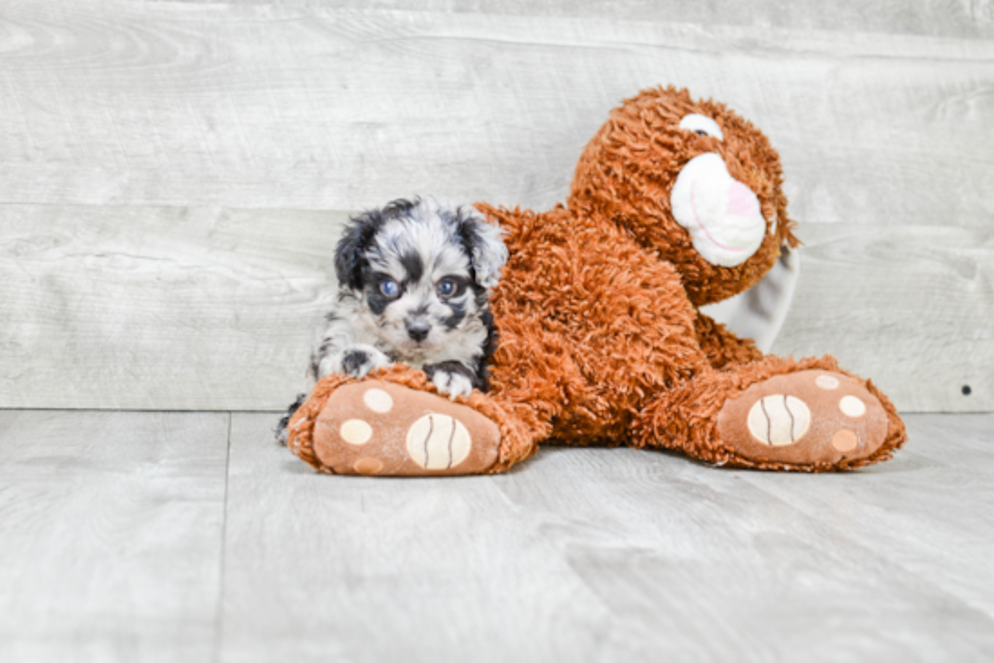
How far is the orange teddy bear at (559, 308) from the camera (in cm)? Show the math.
Edges: (286, 436), (902, 424)
Physical size ≈ 38.9 cm
Size in the image = sqrt((902 - 286)^2 + (436 - 424)^2) = 616 px
Focal length ≈ 1220 px
Depth = focal length * physical size / size in the image = 1220 * 38.9 / 616 = 77.0 cm
